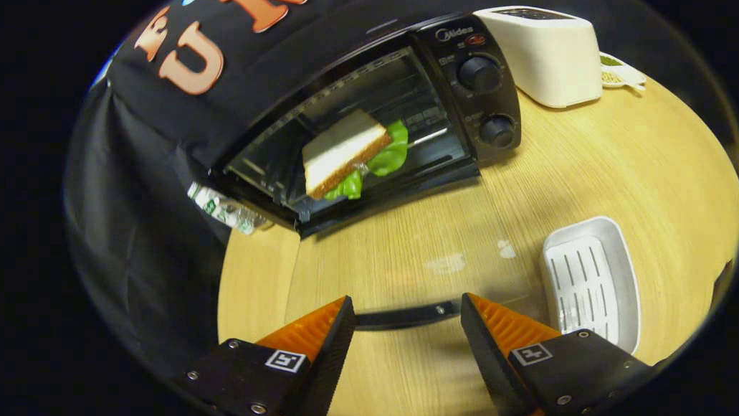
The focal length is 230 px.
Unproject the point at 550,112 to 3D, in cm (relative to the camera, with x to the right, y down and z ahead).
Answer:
(24.4, -15.2, 22.5)

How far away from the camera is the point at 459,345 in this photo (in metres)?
0.180

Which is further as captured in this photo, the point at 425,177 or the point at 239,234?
the point at 239,234

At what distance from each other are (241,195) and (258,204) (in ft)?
0.091

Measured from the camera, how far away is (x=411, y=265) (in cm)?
25.2

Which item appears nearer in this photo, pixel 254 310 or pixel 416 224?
pixel 416 224

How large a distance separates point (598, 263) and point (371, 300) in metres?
0.250

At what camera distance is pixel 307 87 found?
0.172 m

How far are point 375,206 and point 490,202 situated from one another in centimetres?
13.4

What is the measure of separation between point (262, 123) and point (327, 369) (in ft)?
0.748

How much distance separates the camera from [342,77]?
16.3 centimetres

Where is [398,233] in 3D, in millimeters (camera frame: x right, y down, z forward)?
(34, 35, 276)

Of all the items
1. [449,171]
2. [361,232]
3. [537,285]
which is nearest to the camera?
[537,285]

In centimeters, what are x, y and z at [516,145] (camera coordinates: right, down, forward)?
(15.3, -7.6, 20.4)

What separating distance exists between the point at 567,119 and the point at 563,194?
135 millimetres

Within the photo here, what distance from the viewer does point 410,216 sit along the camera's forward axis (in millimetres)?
276

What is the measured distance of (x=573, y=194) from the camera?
7.04 inches

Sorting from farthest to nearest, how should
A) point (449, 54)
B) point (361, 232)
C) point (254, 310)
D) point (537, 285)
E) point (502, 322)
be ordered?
1. point (254, 310)
2. point (361, 232)
3. point (537, 285)
4. point (449, 54)
5. point (502, 322)

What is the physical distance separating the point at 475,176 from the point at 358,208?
0.149 metres

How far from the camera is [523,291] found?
0.572 feet

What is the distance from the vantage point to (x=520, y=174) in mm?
222

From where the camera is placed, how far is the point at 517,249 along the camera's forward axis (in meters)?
0.196

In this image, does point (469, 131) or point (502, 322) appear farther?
point (469, 131)
